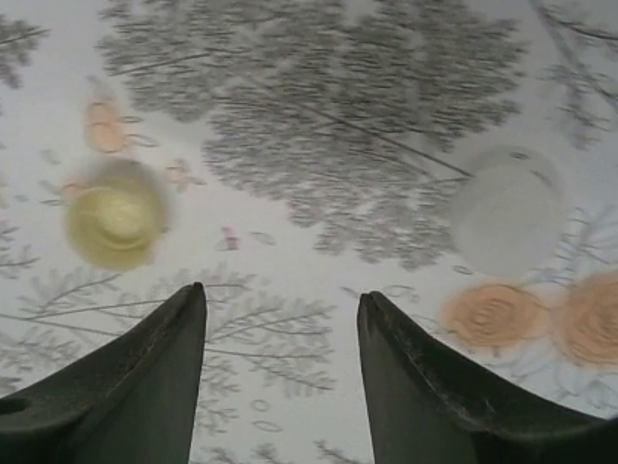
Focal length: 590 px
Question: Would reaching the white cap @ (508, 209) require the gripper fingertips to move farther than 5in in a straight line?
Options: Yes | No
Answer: No

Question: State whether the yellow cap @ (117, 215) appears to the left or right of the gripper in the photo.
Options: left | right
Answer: left

